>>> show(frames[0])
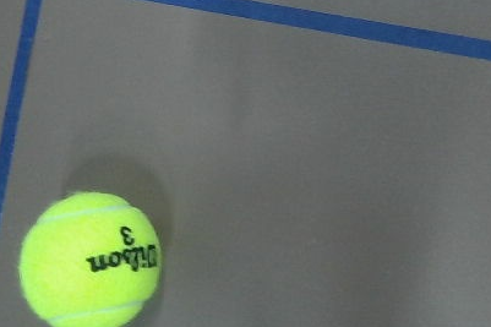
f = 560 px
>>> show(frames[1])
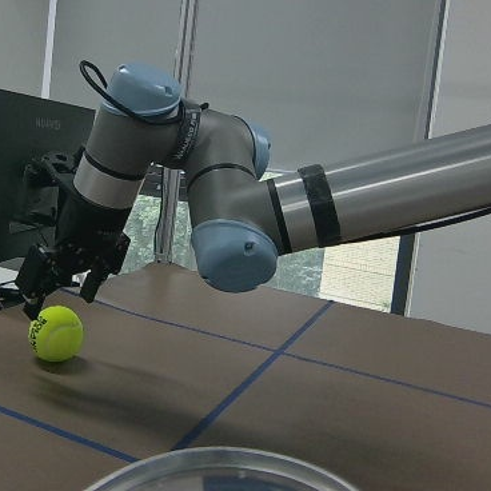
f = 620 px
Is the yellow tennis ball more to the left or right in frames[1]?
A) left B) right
A) left
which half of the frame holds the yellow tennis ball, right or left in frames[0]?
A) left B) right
A) left
